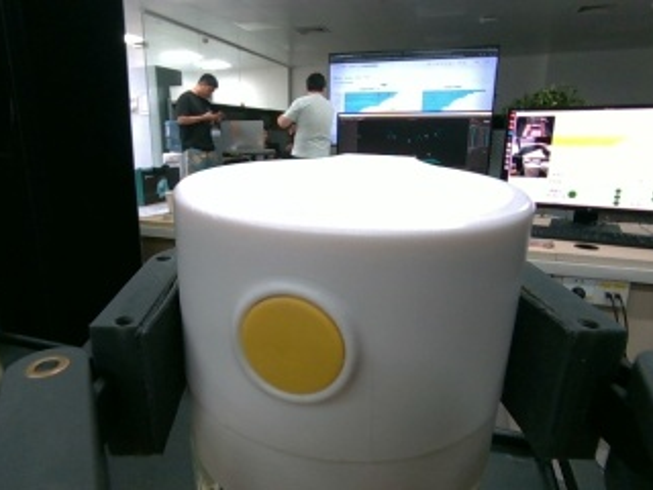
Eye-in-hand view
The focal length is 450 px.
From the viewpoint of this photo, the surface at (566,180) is 1.82 meters away.
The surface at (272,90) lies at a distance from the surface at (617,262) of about 4.92 meters.
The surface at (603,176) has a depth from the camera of 1.77 meters.
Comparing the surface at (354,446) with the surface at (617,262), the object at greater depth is the surface at (617,262).
